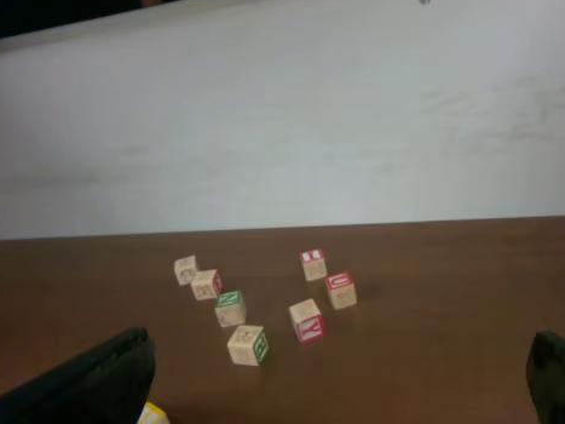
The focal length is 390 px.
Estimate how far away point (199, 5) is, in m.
0.581
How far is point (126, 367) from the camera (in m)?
0.083
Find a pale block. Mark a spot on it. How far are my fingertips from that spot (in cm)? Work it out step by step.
Where the fingertips would meet: pixel (338, 348), depth ≈ 9.5 cm
Pale block: pixel (247, 344), depth ≈ 40.7 cm
Ahead = object depth − fingertip depth = 40.7 − 9.5 = 31.2 cm
Right of the fingertips ≈ -9.5 cm
Down from the fingertips ≈ 11.1 cm
Distance = √(ahead² + right² + down²) = √(31.2² + (-9.5)² + 11.1²) = 34.5 cm
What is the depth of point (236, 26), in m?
0.583
